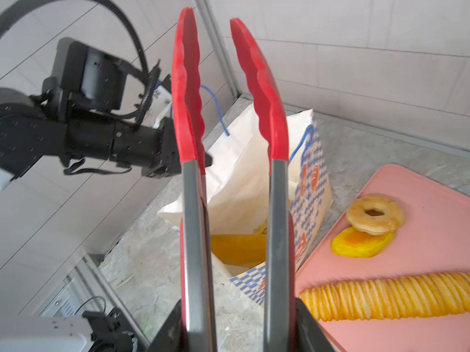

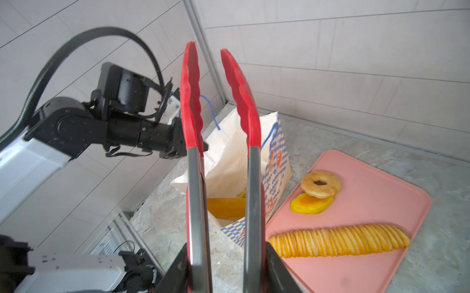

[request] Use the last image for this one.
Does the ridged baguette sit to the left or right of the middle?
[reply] right
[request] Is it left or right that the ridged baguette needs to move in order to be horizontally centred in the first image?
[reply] left
